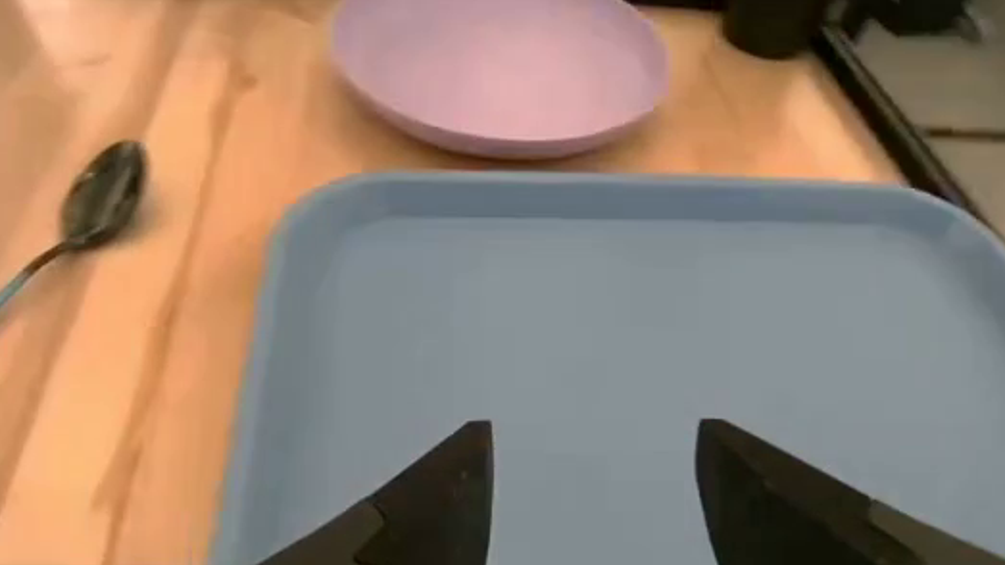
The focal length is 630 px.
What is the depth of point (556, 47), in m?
0.473
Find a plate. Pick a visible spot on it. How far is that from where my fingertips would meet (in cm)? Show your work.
Where the fingertips would meet: pixel (593, 444), depth ≈ 10.9 cm
Plate: pixel (500, 66), depth ≈ 46.1 cm
Forward = object depth - fingertip depth = 46.1 - 10.9 = 35.2 cm
Right of the fingertips ≈ -3.4 cm
Down from the fingertips ≈ -22.0 cm
Total distance = √(forward² + right² + down²) = √(35.2² + (-3.4)² + (-22.0)²) = 41.6 cm
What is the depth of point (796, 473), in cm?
8.2
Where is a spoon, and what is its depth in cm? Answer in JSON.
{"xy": [104, 195], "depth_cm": 31.9}
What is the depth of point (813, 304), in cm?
34.9
